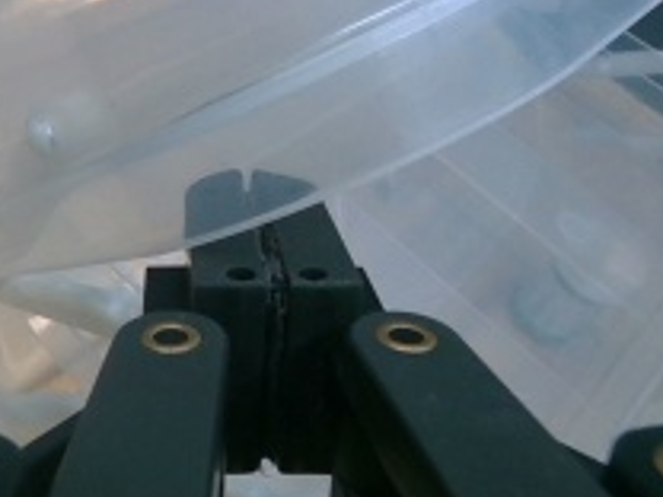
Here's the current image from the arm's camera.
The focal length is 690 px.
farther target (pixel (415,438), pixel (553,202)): Pixel (553,202).
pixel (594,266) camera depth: 453 millimeters.
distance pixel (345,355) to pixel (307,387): 13 millimeters.
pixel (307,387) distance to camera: 88 millimeters.
